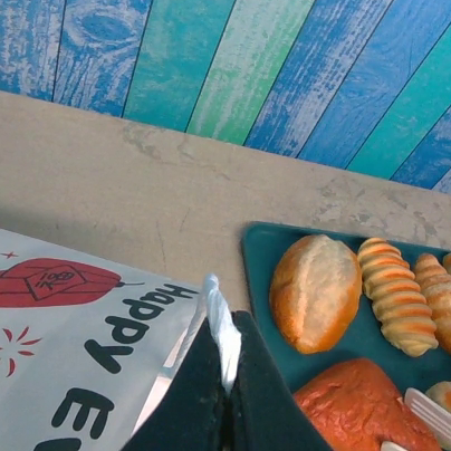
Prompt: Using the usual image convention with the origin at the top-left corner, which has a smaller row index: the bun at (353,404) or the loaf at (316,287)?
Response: The loaf.

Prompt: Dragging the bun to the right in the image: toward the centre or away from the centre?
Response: Away from the centre.

